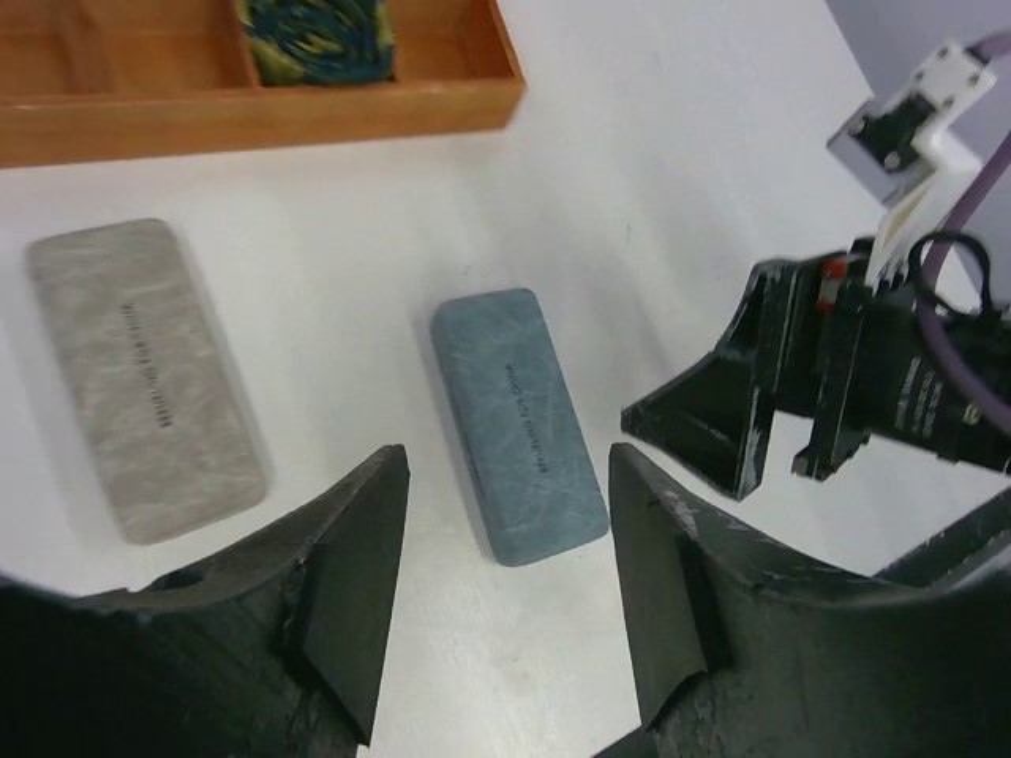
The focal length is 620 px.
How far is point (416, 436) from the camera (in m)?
0.370
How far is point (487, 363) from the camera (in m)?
0.361
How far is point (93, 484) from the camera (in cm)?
30.6
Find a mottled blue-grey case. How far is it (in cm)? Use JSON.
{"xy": [522, 435], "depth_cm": 35.7}
